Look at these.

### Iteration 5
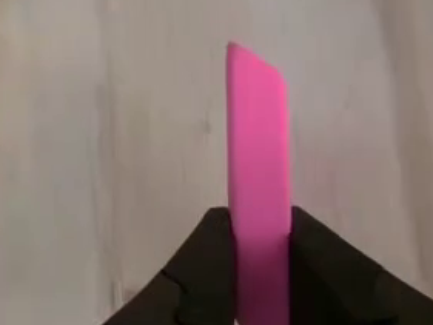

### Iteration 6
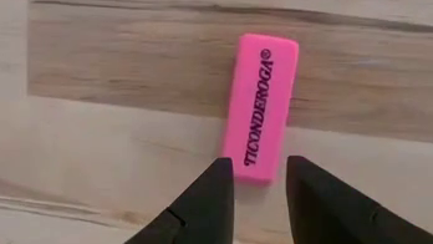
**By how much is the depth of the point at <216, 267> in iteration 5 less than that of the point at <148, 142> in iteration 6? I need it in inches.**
3.5 inches

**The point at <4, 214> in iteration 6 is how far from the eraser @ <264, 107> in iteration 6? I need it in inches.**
approximately 4.8 inches

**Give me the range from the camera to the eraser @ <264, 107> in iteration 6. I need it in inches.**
approximately 5.8 inches

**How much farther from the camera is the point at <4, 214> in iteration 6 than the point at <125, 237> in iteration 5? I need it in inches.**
1.1 inches

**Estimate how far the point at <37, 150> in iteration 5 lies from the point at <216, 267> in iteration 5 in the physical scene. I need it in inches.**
approximately 4.0 inches

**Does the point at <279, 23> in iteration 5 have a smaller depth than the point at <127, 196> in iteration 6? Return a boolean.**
true

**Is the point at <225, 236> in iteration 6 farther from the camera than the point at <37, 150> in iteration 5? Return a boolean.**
false

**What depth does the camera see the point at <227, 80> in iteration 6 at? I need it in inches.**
approximately 6.2 inches

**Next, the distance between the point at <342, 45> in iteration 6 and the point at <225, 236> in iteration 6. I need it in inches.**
approximately 3.9 inches

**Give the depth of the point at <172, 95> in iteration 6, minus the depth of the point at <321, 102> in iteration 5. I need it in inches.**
0.9 inches

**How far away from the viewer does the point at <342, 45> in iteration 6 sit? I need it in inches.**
approximately 5.9 inches

